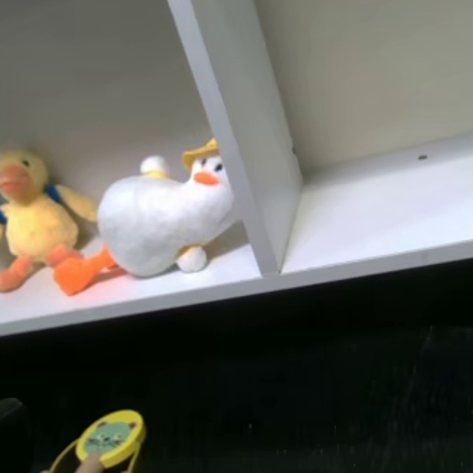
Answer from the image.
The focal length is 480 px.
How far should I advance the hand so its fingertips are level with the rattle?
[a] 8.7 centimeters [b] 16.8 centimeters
b

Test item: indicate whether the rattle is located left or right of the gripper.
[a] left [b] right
a

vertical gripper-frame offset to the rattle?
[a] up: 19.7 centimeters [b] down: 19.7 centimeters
b

